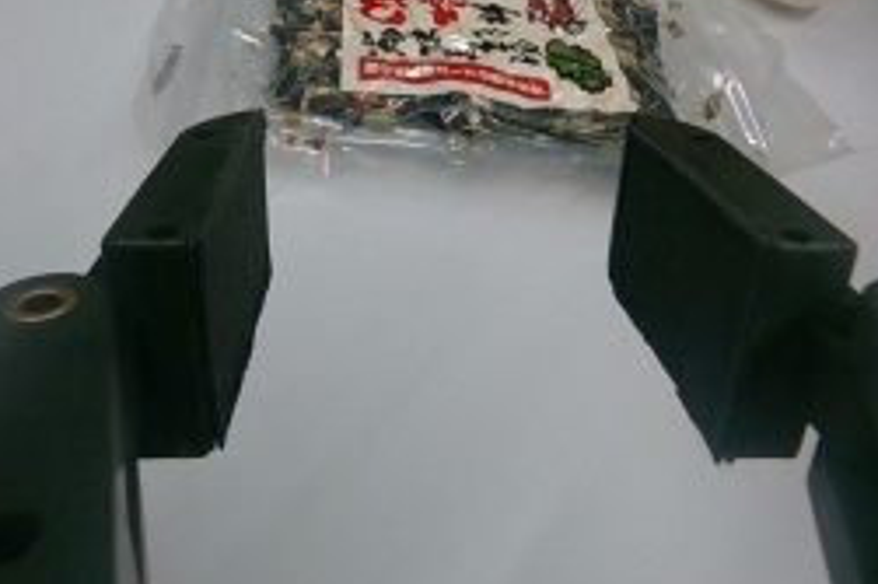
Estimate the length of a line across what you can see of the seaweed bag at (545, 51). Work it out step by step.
Real span ≈ 27.4 cm
Edges: (168, 4), (793, 82)
Span in pixels = sqrt((793 - 168)^2 + (82 - 4)^2) = 630 px
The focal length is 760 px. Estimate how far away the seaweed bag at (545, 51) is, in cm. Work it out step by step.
Distance from the camera = focal length * real span / span in pixels = 760 * 27.4 / 630 = 33.1 cm
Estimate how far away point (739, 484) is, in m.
0.225
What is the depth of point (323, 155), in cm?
28.2
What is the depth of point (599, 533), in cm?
20.9
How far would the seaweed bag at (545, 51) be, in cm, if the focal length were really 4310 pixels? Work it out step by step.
Distance from the camera = focal length * real span / span in pixels = 4310 * 27.4 / 630 = 187.5 cm
